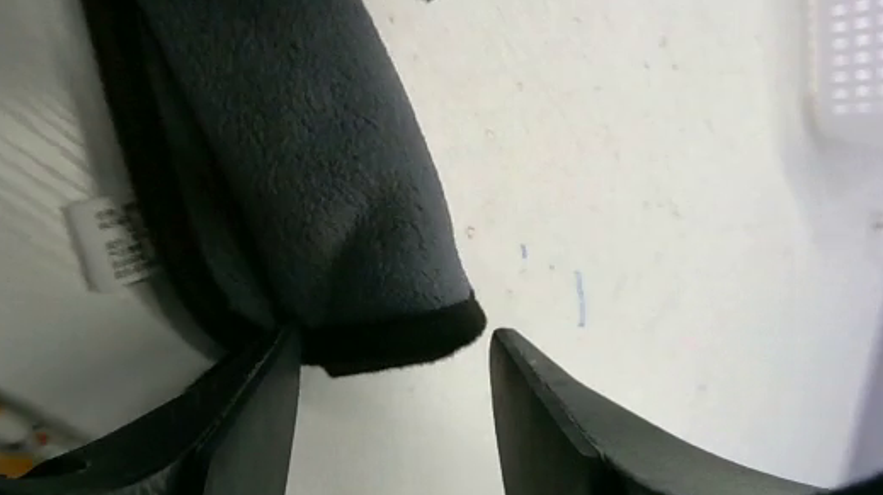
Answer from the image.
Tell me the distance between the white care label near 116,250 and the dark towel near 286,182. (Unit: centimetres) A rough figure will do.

5

